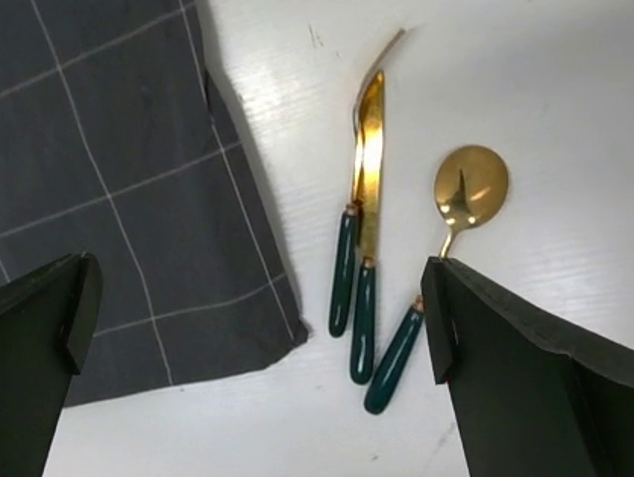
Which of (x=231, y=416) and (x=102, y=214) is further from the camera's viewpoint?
(x=231, y=416)

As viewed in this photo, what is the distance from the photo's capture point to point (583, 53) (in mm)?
320

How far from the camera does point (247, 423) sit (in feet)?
1.401

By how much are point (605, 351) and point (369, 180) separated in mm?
271

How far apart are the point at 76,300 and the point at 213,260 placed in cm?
23.7

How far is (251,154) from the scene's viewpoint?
366mm

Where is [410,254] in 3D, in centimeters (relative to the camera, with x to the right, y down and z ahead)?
(5.6, 0.9, 36.9)

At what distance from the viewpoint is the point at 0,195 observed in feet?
1.305

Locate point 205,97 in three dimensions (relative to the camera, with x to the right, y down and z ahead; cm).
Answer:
(-6.6, -8.3, 34.3)

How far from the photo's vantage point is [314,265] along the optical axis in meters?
0.382

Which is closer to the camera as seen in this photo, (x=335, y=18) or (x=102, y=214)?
(x=335, y=18)

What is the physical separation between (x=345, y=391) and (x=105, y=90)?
250 millimetres

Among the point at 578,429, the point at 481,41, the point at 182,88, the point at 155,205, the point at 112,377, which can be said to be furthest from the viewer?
the point at 112,377

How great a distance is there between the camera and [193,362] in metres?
0.405

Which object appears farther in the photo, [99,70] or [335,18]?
[99,70]

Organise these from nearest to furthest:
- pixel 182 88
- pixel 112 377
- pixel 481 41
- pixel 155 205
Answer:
pixel 481 41 < pixel 182 88 < pixel 155 205 < pixel 112 377

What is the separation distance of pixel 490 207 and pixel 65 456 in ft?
1.211

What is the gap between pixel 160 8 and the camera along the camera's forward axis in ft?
1.116

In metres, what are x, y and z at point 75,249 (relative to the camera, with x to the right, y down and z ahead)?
(-0.167, 0.008, 0.402)

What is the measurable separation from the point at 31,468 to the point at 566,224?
310mm

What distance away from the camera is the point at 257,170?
1.208 feet

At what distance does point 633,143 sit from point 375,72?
0.478 ft

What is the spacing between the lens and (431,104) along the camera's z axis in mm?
340
